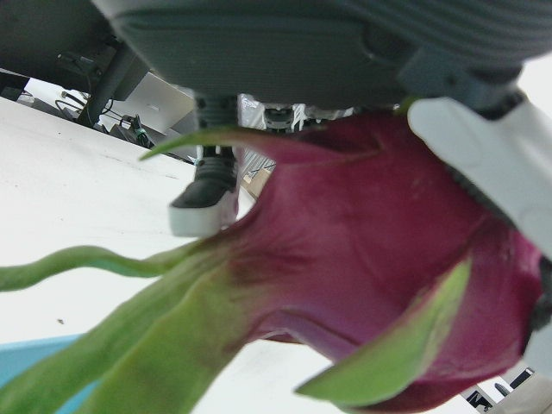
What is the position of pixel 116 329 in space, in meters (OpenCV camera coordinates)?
(-0.044, 0.034, 0.109)

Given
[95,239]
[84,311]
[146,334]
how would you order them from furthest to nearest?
[95,239] > [84,311] > [146,334]

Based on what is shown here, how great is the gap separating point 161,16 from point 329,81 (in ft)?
0.143

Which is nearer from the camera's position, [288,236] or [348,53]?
[348,53]

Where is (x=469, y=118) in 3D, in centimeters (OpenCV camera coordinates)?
(4.1, -1.8, 8.4)

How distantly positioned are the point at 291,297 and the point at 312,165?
4.8 centimetres

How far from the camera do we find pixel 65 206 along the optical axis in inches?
22.45

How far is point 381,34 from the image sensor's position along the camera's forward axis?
8.5 cm

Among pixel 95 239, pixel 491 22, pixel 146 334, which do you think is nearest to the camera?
pixel 491 22

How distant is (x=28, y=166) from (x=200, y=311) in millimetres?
593

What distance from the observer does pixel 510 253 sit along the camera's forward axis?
0.108 m

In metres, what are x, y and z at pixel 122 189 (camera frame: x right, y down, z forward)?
(-0.292, -0.030, 0.754)

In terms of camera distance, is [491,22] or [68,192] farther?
[68,192]

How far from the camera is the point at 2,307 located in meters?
0.363

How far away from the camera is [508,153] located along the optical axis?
0.269 feet

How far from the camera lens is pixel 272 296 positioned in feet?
0.450

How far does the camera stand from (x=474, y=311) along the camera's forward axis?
0.424 feet

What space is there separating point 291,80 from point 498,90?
0.047m

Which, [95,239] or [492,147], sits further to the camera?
[95,239]

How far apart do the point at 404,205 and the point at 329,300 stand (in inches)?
1.61

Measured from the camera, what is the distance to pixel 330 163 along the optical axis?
0.386 ft

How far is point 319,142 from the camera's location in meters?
0.119
